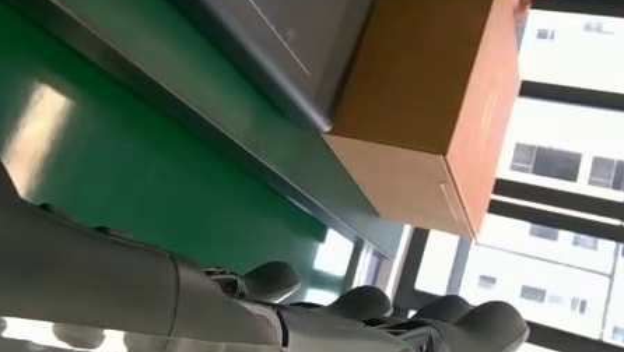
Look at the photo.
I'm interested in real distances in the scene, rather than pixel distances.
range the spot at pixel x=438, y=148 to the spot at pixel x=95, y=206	24.8cm
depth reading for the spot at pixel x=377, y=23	49.4cm
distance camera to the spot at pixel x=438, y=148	46.4cm
